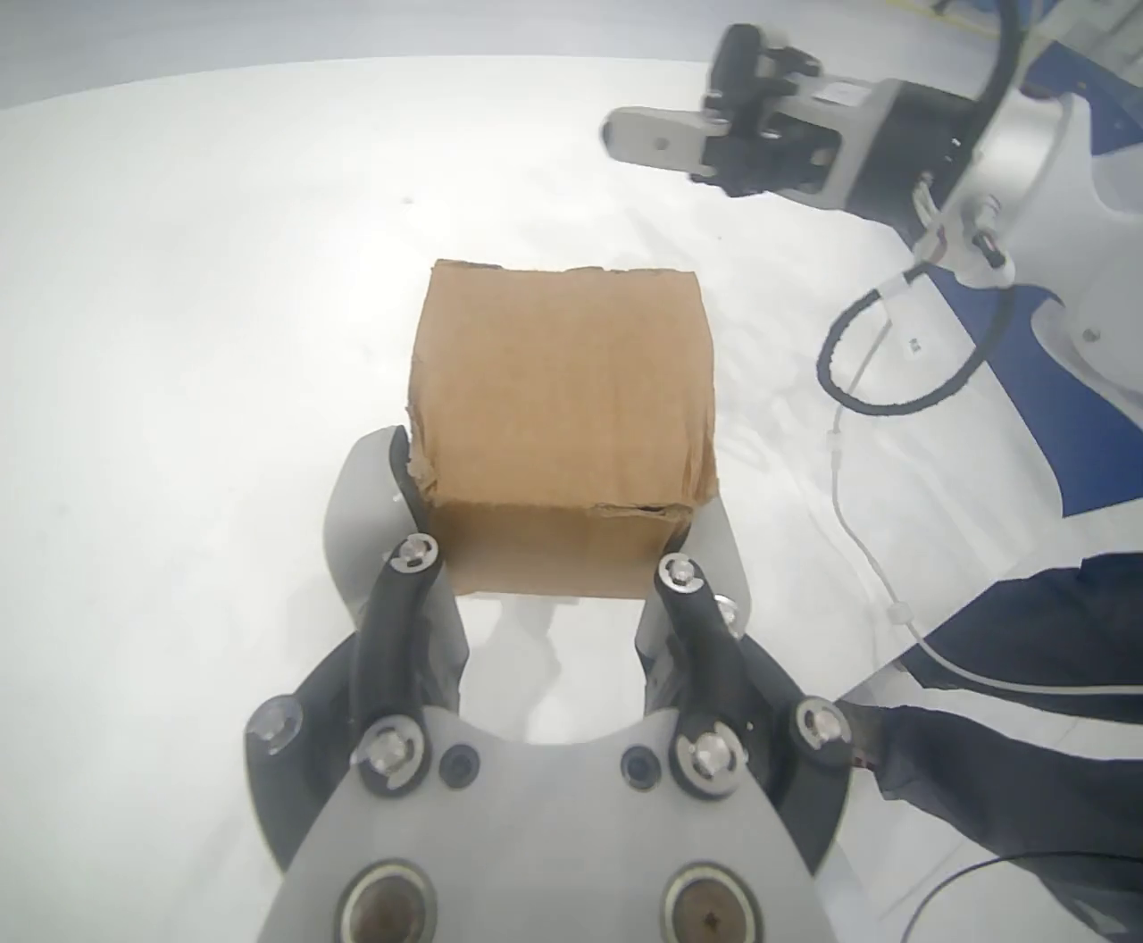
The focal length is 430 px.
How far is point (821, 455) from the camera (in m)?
0.307
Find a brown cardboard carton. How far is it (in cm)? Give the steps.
Pixel: (561, 397)
Opposite edges: (412, 425), (711, 434)
Size in pixels = √((711 - 412)² + (434 - 425)²) = 299 px
Real size ≈ 6.9 cm
Depth = focal length × real size / size in pixels = 430 × 6.9 / 299 = 9.9 cm
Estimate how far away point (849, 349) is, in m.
0.352
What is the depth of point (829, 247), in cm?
39.4
